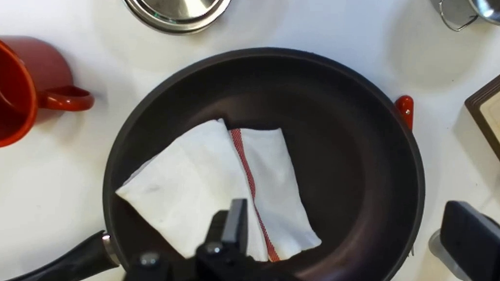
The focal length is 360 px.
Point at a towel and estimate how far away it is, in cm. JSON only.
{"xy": [198, 176], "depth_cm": 35.6}
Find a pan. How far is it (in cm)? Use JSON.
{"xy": [340, 123], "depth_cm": 37.1}
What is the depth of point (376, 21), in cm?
34.2
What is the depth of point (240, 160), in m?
0.345
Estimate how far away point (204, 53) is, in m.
0.344
